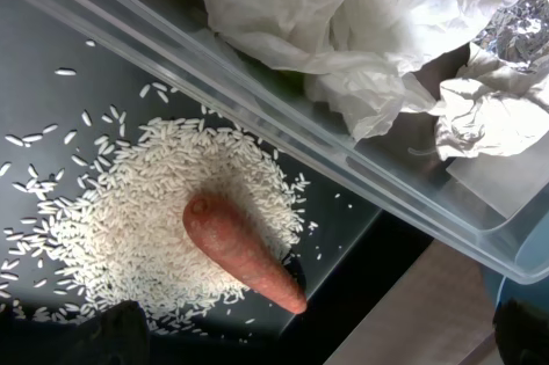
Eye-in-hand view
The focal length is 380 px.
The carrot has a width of 2.3 cm.
